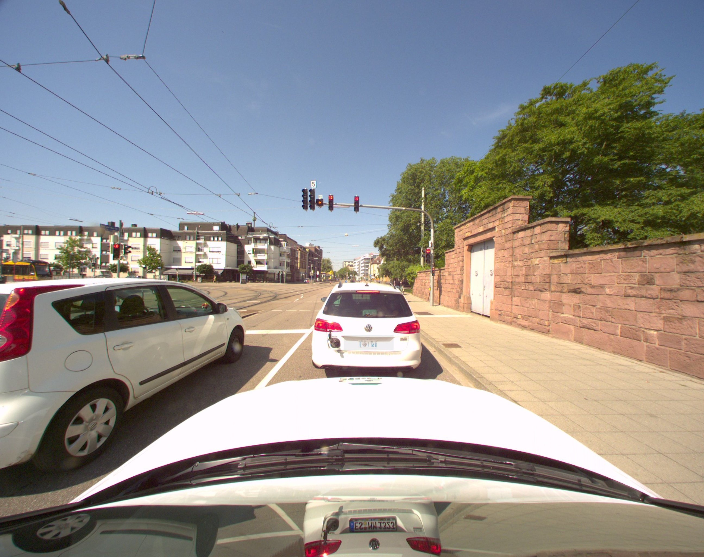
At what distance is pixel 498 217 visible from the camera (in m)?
8.65

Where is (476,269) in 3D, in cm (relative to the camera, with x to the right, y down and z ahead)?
(497, -32, 1098)

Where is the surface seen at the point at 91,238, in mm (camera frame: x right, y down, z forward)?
(-62294, -8973, 61833)

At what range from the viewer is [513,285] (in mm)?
7849

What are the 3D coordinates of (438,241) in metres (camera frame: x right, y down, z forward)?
(6.73, -2.87, 21.72)

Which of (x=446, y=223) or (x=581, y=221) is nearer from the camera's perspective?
(x=581, y=221)

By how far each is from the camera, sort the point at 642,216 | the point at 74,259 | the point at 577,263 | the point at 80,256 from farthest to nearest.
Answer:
1. the point at 74,259
2. the point at 80,256
3. the point at 642,216
4. the point at 577,263

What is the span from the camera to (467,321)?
876 cm

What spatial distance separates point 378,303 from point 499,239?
22.1ft

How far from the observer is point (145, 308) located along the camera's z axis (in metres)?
3.24

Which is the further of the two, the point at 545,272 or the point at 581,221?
the point at 581,221

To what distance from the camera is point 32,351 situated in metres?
1.96

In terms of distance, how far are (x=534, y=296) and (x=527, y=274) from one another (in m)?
0.66

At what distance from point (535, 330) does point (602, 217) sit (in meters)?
6.55

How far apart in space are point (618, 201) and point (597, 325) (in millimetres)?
12390

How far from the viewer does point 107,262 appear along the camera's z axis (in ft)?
203

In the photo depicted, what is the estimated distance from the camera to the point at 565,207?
12179 mm

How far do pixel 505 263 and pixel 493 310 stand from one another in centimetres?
167

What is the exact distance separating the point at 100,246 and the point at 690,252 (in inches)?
3436

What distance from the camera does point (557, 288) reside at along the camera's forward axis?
20.3 ft

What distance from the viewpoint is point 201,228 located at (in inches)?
2676

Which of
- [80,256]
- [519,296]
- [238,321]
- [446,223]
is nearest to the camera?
[238,321]

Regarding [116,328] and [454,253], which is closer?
[116,328]
